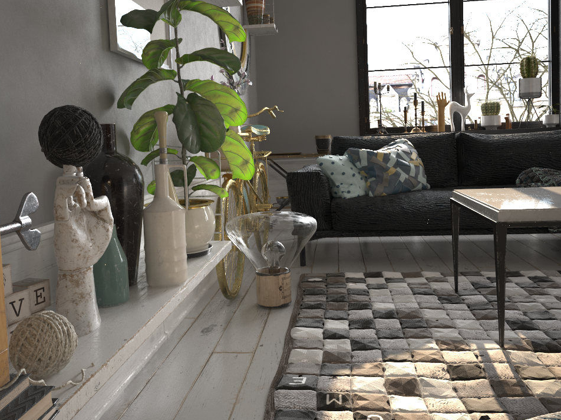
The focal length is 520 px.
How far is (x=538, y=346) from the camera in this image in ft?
6.14

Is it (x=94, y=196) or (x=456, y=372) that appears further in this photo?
(x=456, y=372)

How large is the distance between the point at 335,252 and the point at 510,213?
1853 millimetres

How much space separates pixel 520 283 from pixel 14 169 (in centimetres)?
236

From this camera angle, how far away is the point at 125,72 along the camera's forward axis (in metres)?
1.80

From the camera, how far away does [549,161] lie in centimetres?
346

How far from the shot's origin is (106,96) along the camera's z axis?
1643 mm

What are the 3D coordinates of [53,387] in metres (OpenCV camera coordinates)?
(-0.32, 0.25, 0.76)

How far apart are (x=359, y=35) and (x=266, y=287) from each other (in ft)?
9.72

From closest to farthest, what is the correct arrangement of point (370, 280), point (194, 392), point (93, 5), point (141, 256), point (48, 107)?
point (48, 107), point (93, 5), point (194, 392), point (141, 256), point (370, 280)

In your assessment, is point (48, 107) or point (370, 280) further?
point (370, 280)

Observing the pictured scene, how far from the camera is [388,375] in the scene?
1.70m

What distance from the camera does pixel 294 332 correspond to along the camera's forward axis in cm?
209

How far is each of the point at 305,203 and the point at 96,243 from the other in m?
2.13

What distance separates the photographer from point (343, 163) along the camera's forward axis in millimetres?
3325

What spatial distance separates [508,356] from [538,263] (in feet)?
4.90

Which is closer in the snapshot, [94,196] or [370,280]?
[94,196]

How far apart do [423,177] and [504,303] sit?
1.69 meters

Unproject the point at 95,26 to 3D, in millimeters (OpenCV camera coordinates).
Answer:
(-572, -568, 1564)

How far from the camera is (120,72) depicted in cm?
175

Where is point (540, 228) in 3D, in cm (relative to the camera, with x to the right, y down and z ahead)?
(149, 10, 303)

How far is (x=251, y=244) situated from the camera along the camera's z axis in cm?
231

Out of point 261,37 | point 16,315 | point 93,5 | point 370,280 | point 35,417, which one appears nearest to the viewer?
point 35,417
